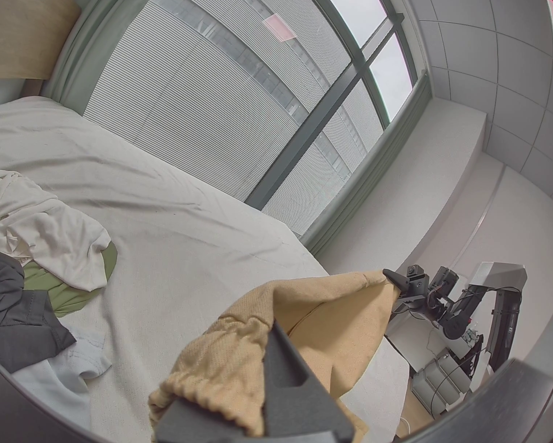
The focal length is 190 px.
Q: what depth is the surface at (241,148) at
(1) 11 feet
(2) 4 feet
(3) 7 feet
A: (2)
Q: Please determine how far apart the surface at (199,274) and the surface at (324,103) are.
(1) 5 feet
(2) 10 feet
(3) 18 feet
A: (1)
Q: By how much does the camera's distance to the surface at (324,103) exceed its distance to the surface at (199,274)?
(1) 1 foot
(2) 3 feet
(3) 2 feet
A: (2)
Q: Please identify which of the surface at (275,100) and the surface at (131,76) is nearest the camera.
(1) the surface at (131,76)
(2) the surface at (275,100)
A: (1)
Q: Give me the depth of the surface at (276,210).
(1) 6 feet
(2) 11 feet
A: (1)
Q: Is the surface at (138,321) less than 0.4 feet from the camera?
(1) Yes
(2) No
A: (2)
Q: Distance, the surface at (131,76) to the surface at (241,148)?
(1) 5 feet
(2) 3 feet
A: (2)
